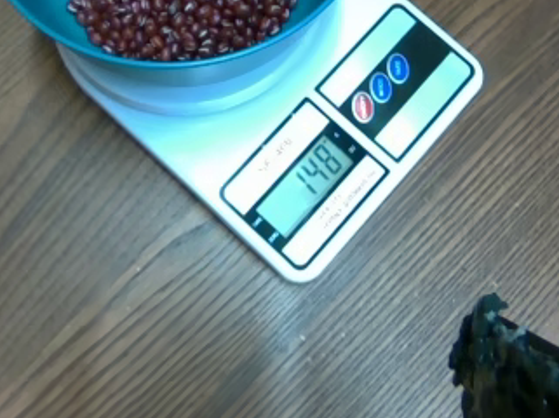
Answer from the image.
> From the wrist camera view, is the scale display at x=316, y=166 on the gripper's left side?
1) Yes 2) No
2
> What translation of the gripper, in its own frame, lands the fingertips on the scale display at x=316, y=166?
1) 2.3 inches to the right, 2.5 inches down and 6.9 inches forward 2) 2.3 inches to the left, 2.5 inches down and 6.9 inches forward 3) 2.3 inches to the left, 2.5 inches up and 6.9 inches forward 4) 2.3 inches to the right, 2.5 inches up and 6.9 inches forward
1
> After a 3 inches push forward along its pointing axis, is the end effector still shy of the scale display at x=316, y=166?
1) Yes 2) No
1
